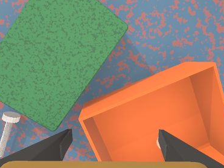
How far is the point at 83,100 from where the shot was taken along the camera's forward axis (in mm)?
188

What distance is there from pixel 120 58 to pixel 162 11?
2.52 inches

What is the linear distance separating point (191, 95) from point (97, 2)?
0.440 ft

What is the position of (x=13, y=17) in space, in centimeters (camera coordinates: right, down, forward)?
(-9.0, -6.0, 17.4)

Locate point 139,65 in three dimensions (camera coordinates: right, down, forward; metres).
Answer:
(0.029, -0.019, 0.187)

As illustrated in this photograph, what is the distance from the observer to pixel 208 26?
18.6 centimetres

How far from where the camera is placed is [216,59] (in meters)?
0.19

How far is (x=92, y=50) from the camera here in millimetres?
153

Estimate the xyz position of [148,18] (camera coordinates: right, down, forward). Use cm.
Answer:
(3.7, -6.6, 18.1)

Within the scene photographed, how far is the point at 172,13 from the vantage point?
0.18 m

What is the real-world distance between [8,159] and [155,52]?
15.3 cm

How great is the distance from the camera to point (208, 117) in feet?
0.59

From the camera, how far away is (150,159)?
0.653 ft

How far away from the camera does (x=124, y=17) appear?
0.591 feet

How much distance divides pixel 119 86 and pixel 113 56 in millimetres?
32

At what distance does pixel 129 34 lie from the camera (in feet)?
0.60
